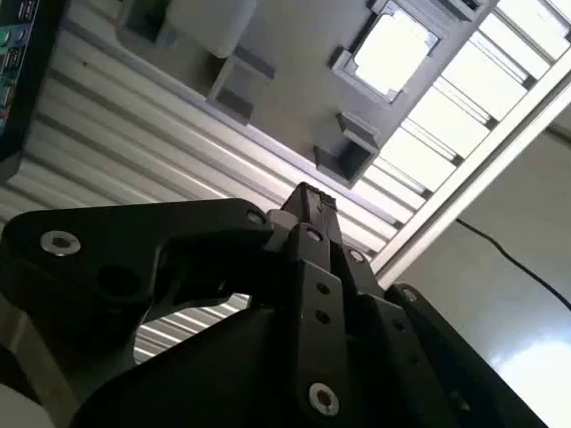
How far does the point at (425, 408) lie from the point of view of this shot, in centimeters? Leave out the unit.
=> 6.8
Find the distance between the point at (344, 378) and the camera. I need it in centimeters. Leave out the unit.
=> 6.9
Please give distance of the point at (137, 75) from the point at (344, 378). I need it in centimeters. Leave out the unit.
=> 30.2
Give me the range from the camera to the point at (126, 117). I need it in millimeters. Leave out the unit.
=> 325
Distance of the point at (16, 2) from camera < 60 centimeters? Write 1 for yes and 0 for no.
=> 1
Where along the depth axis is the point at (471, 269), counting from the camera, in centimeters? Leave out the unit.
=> 124.9
